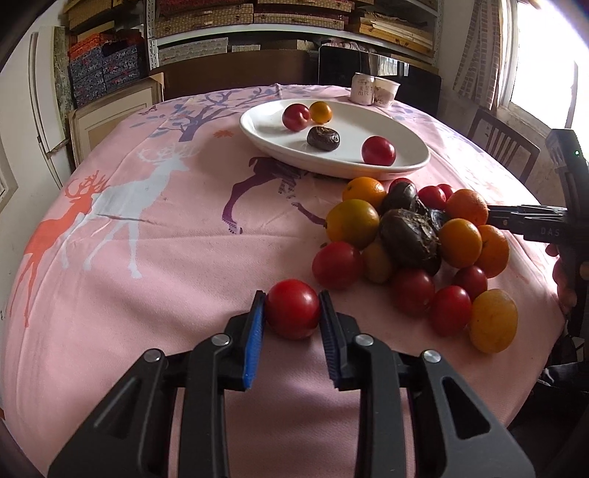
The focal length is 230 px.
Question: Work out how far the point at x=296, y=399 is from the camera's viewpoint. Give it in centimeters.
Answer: The point at x=296, y=399 sits about 9.0 cm away.

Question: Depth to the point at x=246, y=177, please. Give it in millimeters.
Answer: 224 mm from the camera.

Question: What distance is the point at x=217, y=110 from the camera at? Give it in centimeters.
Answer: Looks like 40.2 cm.

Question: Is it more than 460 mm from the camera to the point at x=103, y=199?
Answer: No

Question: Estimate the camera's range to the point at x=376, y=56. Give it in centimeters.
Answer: About 186.8 cm from the camera.

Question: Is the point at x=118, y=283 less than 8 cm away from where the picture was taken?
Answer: No

